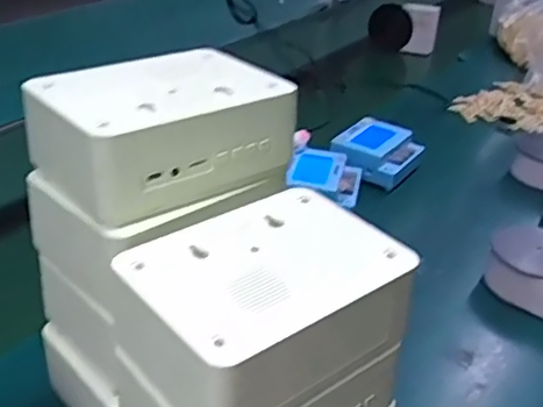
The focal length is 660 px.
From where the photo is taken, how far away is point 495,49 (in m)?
1.431

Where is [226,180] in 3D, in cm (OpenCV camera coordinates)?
(-2.7, -1.3, 39.2)

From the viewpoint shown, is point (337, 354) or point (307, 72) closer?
point (337, 354)

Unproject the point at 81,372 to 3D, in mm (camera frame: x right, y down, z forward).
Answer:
(-121, 108, 422)

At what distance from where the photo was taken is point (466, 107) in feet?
3.659

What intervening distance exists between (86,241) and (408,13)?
1.137 m

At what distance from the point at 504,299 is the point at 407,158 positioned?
25.7 centimetres

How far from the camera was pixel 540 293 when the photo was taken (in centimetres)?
65.6

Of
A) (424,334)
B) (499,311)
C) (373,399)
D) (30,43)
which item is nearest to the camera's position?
(373,399)

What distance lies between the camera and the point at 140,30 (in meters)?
1.360

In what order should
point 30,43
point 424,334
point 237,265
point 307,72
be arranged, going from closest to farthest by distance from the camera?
point 237,265 < point 424,334 < point 307,72 < point 30,43

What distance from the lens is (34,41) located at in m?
1.269

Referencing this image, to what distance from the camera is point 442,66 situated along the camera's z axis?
1404 mm

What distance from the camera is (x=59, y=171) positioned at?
384mm

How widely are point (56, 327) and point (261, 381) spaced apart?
18.6 centimetres

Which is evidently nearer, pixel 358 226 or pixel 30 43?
pixel 358 226

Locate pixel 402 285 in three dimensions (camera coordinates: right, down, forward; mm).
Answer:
(72, 45, 359)

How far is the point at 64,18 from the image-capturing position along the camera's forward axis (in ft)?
4.248

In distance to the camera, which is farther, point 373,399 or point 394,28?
point 394,28

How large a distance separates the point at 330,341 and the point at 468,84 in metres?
1.076

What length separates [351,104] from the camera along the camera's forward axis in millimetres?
1151

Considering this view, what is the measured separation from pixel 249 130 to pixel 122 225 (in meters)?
0.097

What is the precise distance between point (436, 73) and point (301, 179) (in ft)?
2.270
